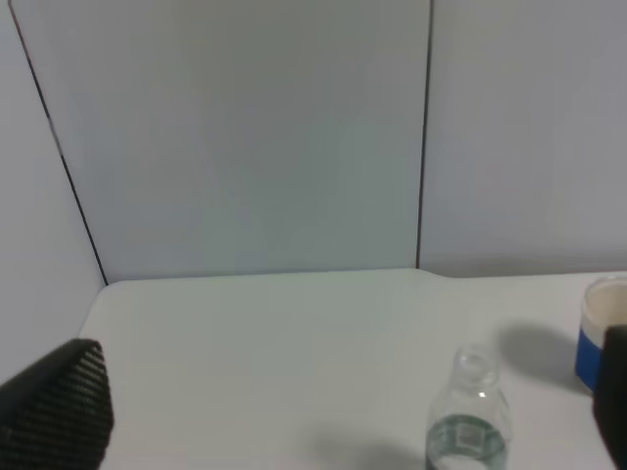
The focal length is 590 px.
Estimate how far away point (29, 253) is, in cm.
59.0
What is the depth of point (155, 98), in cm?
63.4
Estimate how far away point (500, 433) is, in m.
0.397
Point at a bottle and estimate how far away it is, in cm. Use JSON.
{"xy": [468, 431], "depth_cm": 39.1}
